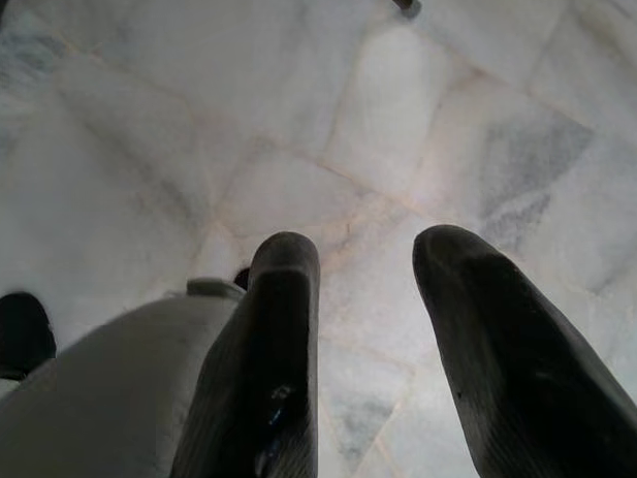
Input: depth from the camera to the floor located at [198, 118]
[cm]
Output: 63.7 centimeters
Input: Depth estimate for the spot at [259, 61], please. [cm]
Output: 64.7 centimeters
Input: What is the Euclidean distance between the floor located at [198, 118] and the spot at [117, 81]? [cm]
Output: 13.3 centimeters
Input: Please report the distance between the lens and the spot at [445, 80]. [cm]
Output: 67.0 centimeters
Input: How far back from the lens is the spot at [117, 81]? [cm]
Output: 62.9 centimeters
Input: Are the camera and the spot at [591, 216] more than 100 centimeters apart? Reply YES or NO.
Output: NO
